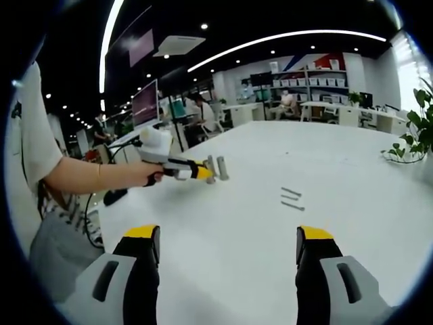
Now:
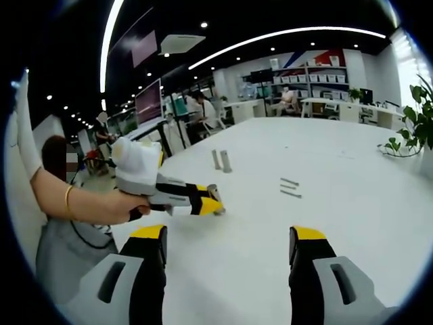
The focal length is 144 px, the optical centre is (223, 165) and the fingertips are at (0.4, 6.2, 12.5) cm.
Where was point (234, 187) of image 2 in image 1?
[232, 194]
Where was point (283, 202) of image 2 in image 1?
[284, 214]
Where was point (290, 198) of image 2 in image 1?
[292, 210]
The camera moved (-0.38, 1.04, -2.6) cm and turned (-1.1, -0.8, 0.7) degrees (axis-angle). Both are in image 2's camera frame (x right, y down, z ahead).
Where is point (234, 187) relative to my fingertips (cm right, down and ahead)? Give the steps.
Match in image 1: (232, 194)
Lens distortion: small
Corrected for the turn = (232, 194) rotated by (1.1, 0.8, -0.7) degrees = (234, 191)
Disparity in y = 191 - 187 = 4 px, too small to triangulate
Estimated depth ~ 35.0 cm
Right of the camera = (x - centre x) * depth / focal length = (234 - 223) * 35.0 / 144 = 2.7 cm
Down from the camera = (y - centre y) * depth / focal length = (187 - 165) * 35.0 / 144 = 5.3 cm
Offset = (right, down, depth) - fingertips = (2.7, 5.3, 35.0) - (0.4, 6.2, 12.5) = (2.3, -0.9, 22.5) cm
Between the fingers? no
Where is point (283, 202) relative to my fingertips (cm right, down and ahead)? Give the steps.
Match in image 1: (284, 214)
Lens distortion: too large to triangulate
Estimated depth ~ 26.4 cm
Right of the camera ~ 12.0 cm
Down from the camera ~ 7.5 cm
Offset = (right, down, depth) - fingertips = (12.0, 7.5, 26.4) - (0.4, 6.2, 12.5) = (11.6, 1.3, 13.9) cm
Between the fingers? no
